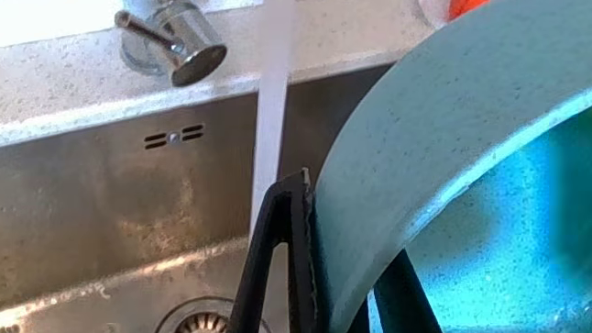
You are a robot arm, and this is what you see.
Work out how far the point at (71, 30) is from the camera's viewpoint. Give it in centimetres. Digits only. 46
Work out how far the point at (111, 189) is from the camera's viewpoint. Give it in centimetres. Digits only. 47
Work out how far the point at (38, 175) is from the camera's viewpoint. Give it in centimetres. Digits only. 43
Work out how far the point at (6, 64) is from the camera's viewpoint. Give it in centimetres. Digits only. 43
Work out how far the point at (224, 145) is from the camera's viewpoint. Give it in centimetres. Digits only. 50
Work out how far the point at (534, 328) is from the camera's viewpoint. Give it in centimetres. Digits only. 19
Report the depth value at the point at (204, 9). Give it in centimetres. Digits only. 51
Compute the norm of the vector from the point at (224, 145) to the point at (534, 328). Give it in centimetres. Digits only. 35
